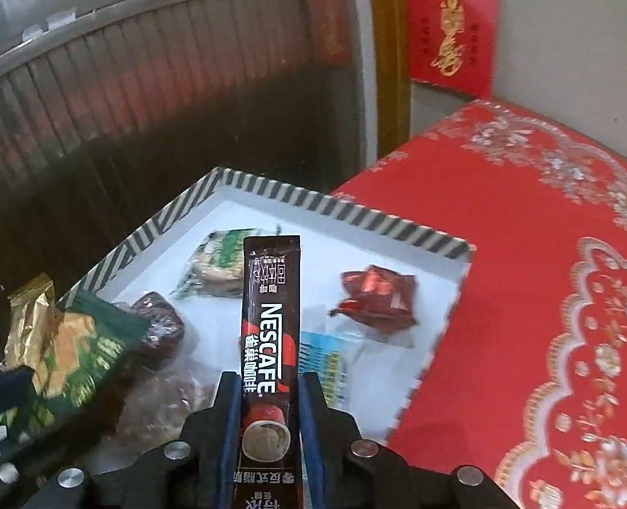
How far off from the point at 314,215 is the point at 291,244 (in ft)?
0.367

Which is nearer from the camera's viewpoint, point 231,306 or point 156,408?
point 156,408

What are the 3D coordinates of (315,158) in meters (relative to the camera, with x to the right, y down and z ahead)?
(0.007, -0.174, 0.628)

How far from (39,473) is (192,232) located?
23.9 centimetres

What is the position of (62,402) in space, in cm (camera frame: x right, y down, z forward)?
(-10.2, 5.9, 10.8)

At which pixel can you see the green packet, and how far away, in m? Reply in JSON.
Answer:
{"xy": [86, 356], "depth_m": 0.122}

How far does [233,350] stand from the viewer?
0.207 meters

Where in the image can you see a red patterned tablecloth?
(572, 299)

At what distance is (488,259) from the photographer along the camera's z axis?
25.4 cm

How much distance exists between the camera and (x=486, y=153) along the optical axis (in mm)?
376

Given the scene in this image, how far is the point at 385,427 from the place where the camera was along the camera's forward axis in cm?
16.7

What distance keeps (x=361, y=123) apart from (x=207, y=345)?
58.9 cm

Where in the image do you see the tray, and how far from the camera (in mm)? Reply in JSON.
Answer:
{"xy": [372, 224], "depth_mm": 243}

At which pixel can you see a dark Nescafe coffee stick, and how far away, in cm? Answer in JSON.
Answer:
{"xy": [269, 356], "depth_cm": 12.2}

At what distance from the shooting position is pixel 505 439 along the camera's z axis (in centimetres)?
15.6

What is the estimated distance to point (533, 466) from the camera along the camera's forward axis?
5.57 inches

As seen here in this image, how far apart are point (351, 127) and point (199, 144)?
13.54 inches

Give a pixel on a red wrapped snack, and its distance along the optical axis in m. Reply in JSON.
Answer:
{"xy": [378, 299], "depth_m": 0.184}

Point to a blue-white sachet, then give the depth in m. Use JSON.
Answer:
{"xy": [329, 356], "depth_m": 0.177}

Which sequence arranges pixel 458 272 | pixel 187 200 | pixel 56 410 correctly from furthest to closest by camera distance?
pixel 187 200 > pixel 458 272 > pixel 56 410

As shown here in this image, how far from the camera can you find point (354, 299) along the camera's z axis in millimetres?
191

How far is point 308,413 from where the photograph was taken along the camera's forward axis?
96mm

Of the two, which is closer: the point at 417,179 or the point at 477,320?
the point at 477,320
